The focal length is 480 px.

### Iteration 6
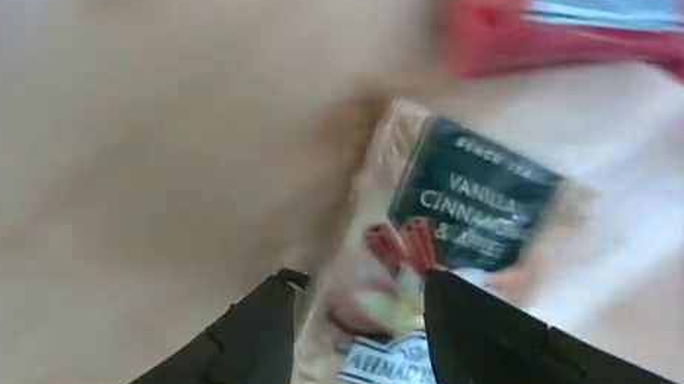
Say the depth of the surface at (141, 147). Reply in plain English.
The surface at (141, 147) lies at roughly 3.4in from the camera.
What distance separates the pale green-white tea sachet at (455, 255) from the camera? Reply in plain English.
The pale green-white tea sachet at (455, 255) sits 4.6in from the camera.

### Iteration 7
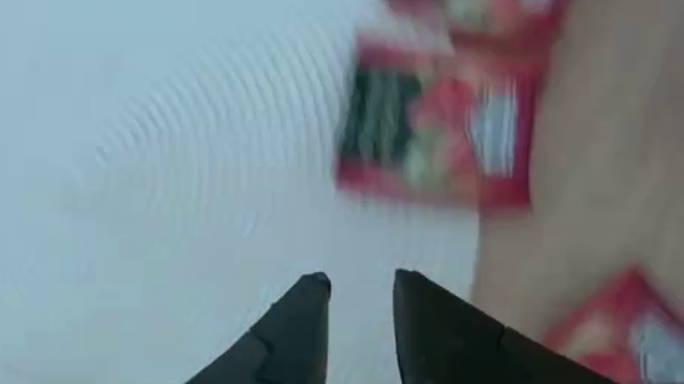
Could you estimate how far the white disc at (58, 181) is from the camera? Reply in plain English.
The camera is separated from the white disc at (58, 181) by 8.6in.
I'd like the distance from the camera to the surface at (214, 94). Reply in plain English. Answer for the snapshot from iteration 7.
Measured from the camera, the surface at (214, 94) is 8.3in away.
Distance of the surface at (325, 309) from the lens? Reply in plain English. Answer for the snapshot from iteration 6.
As far as I can tell, the surface at (325, 309) is 4.4in from the camera.
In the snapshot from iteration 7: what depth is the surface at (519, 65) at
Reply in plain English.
The distance from the camera to the surface at (519, 65) is 7.4in.
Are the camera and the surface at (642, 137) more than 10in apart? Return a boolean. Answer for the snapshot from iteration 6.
False
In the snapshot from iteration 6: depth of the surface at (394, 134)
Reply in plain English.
Seen from the camera, the surface at (394, 134) lies at a depth of 4.1in.
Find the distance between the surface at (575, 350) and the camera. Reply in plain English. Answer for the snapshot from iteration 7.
The estimated depth of the surface at (575, 350) from the camera is 6.7in.
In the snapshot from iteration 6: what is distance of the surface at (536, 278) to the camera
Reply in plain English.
The camera sees the surface at (536, 278) at a depth of 5.4in.
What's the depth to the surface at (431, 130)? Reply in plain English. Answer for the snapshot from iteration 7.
Looking through the camera, the surface at (431, 130) is about 7.3in away.
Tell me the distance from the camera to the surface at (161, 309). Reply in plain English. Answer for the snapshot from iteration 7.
The distance between the camera and the surface at (161, 309) comes out to 7.9in.
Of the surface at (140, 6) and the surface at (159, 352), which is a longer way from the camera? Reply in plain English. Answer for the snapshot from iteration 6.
Between the surface at (140, 6) and the surface at (159, 352), the one lying at greater depth is the surface at (159, 352).
